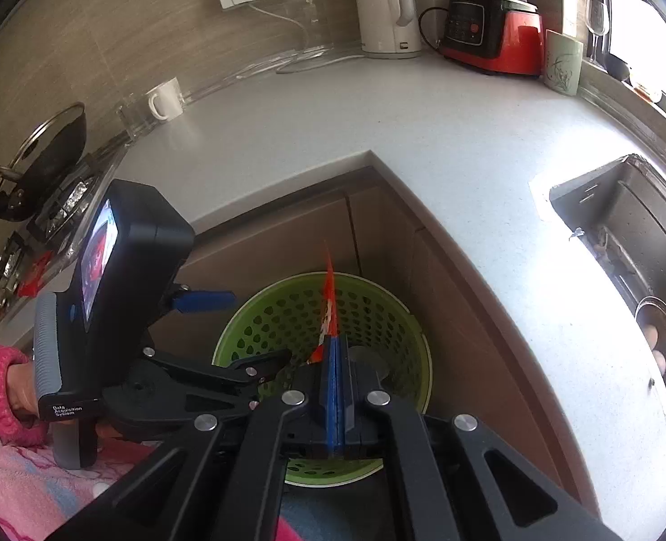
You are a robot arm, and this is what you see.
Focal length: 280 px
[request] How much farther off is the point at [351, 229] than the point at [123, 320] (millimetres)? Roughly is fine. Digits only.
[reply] 262
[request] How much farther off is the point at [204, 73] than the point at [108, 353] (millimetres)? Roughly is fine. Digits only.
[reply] 458
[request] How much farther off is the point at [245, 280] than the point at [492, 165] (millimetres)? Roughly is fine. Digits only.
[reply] 133
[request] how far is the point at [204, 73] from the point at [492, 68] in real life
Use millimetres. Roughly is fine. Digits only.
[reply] 686
